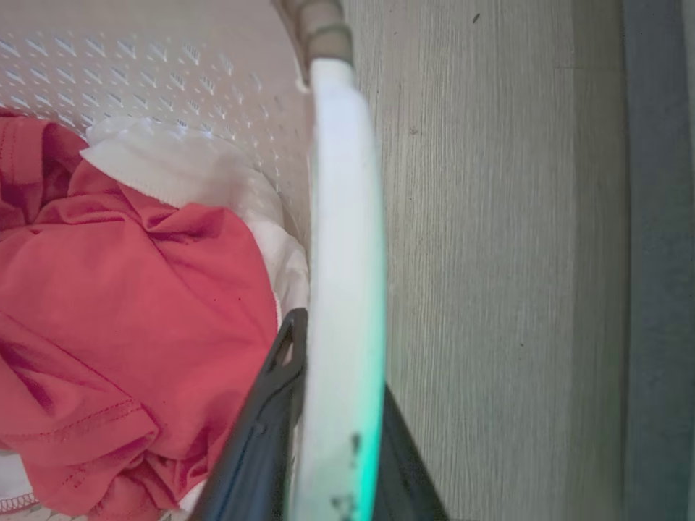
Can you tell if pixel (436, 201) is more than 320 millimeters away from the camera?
no
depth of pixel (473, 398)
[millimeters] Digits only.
222
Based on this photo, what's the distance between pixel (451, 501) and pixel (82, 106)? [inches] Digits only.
11.5
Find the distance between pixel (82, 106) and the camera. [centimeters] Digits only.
15.5
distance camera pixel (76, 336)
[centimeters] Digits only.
14.8
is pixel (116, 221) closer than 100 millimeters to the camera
no
